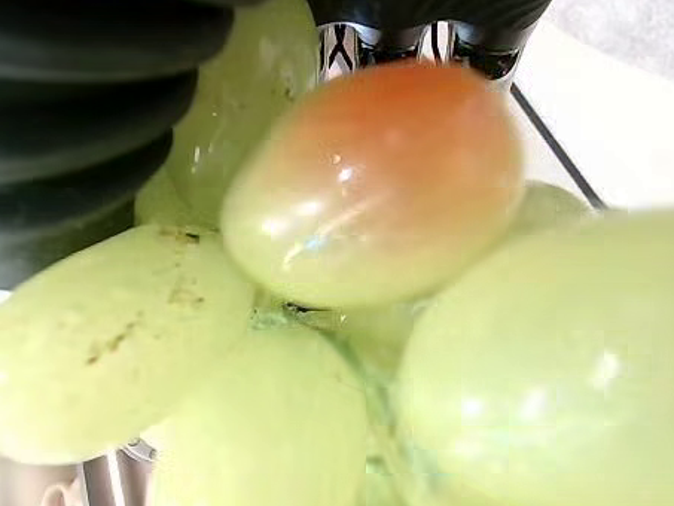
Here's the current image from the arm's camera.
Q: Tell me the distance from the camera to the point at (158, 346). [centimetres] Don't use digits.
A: six centimetres
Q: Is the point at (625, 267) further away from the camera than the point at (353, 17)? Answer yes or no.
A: no
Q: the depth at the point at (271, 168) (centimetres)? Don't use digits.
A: seven centimetres
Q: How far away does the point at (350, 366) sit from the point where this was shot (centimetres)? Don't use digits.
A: seven centimetres
